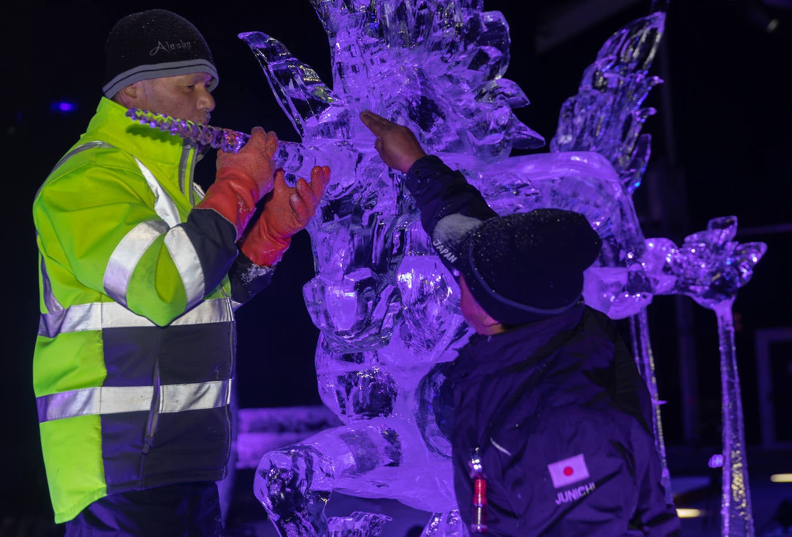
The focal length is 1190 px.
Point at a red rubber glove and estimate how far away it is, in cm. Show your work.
Pixel: (242, 179)
Edge pixels: (222, 216), (270, 131)
Size in pixels = sqrt((270 - 222)^2 + (216 - 131)^2) = 98 px
Physical size: about 18.3 cm
Depth = focal length * physical size / size in pixels = 1190 * 18.3 / 98 = 222.2 cm
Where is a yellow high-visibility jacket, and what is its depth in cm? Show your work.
Pixel: (135, 316)
Edge pixels: (125, 110), (131, 487)
Size in pixels = sqrt((131 - 125)^2 + (487 - 110)^2) = 377 px
Physical size: about 69.1 cm
Depth = focal length * physical size / size in pixels = 1190 * 69.1 / 377 = 218.1 cm
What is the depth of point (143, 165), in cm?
230.1
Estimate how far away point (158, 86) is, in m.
2.340
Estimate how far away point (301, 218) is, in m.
2.475
